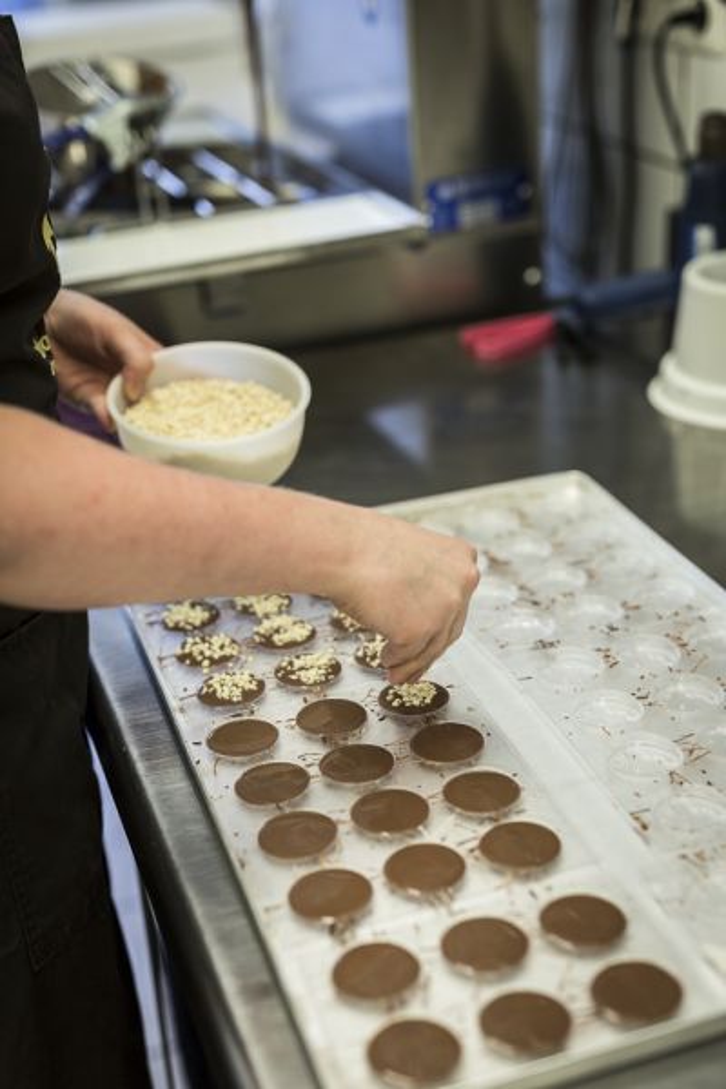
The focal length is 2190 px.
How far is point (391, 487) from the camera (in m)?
1.55
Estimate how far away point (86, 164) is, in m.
1.93
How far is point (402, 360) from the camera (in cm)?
181.7
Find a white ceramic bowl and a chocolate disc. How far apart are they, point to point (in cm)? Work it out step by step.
White ceramic bowl: at (222, 452), depth: about 132.6 cm
Chocolate disc: at (525, 1024), depth: about 102.2 cm
Gap in the image plane: about 32.3 cm
Depth gap = 132.6 - 102.2 = 30.4 cm
Straight-line distance = sqrt(gap in the image plane^2 + depth gap^2) = sqrt(32.3^2 + 30.4^2) = 44.4 cm
